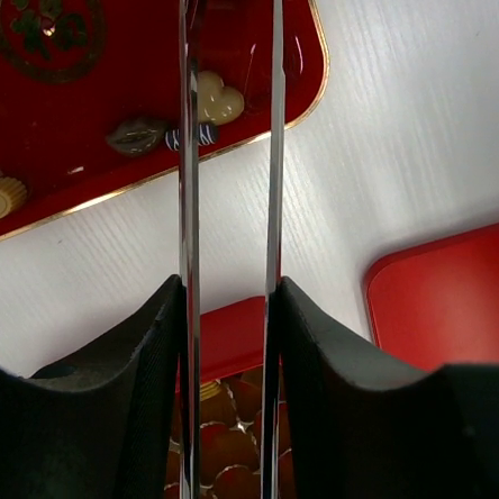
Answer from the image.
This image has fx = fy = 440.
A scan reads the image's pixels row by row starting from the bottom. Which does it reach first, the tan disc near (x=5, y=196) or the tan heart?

the tan disc

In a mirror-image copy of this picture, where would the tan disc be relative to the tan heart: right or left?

right

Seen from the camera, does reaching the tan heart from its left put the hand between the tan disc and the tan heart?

yes

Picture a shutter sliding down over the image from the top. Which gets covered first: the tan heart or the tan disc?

the tan heart

